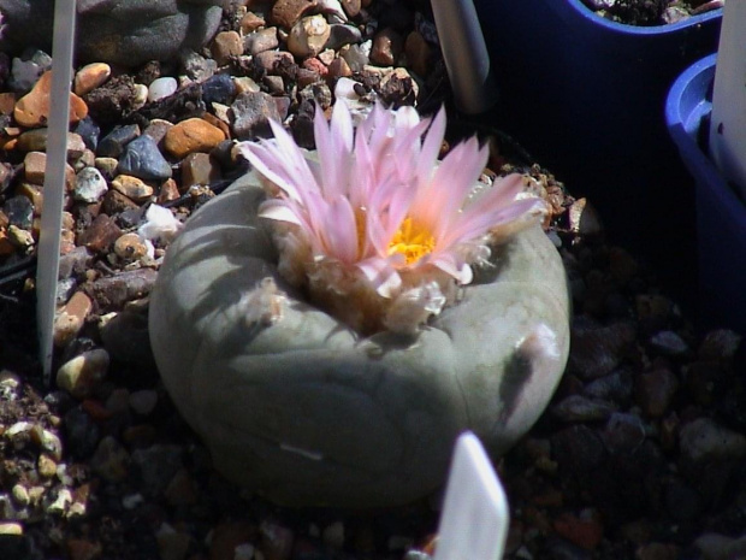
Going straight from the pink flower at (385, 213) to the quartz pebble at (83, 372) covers 7 cm.
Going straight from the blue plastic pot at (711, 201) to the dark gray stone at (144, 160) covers 11 cm.
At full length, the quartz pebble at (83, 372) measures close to 1 cm.
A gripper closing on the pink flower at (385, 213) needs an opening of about 4 cm.
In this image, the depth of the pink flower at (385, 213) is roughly 26 cm.
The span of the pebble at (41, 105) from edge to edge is 1 cm.
